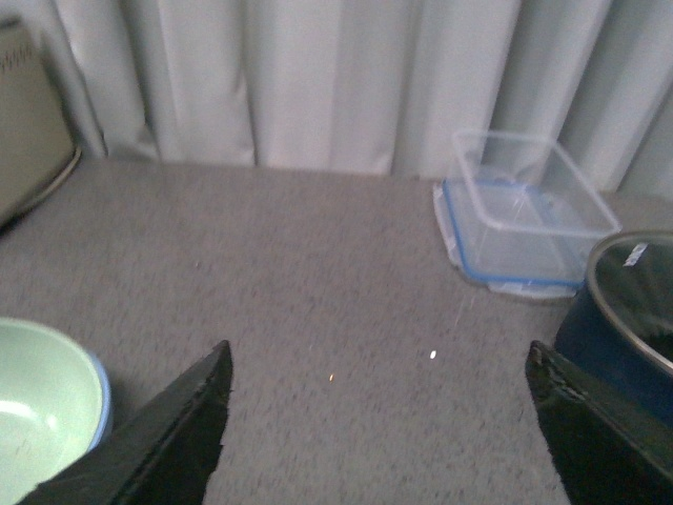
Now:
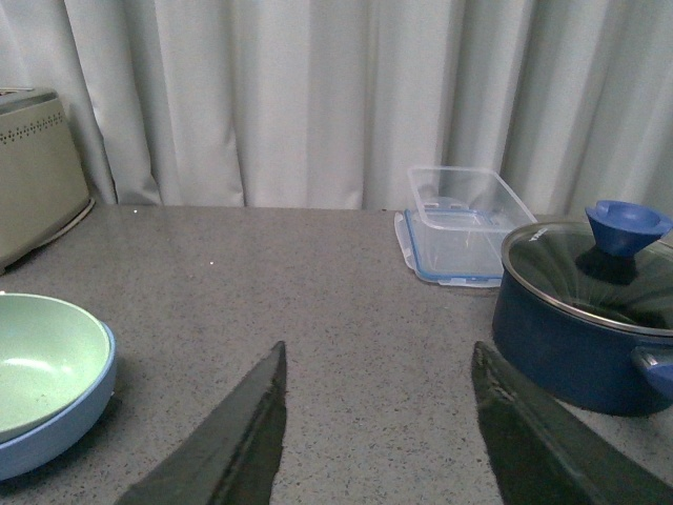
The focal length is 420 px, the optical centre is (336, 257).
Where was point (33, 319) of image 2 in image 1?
[4, 347]
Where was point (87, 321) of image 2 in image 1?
[73, 355]
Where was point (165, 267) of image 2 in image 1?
[166, 249]
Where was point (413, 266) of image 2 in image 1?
[458, 261]
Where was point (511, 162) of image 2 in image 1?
[569, 127]
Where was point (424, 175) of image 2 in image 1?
[469, 141]
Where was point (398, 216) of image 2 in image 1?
[437, 189]
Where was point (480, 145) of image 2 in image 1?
[538, 107]
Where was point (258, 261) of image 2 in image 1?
[274, 244]
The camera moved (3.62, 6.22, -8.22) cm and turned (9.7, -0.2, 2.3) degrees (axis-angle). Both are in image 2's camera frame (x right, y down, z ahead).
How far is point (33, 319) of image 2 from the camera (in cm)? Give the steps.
In image 1: (4, 347)
Lens distortion: small
Without the rotation = (4, 347) rotated by (-9.7, 0.2, -2.3) degrees = (-7, 439)
Shift in y = 439 - 319 = 120 px
Pixels from centre = 439 - 257 = 182 px
Depth = (focal length * move down - pixels from centre * move ahead) / shift = (420 * 6.22 - 182 * (-8.22)) / 120 = (2612.4 - (-1496.04)) / 120 = 4108.44 / 120 = 34.2 cm
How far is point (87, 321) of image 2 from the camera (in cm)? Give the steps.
In image 1: (73, 355)
Lens distortion: small
Without the rotation = (73, 355) rotated by (-9.7, 0.2, -2.3) degrees = (65, 445)
Shift in y = 445 - 321 = 124 px
Pixels from centre = 445 - 257 = 188 px
Depth = (focal length * move down - pixels from centre * move ahead) / shift = (420 * 6.22 - 188 * (-8.22)) / 124 = (2612.4 - (-1545.36)) / 124 = 4157.76 / 124 = 33.5 cm
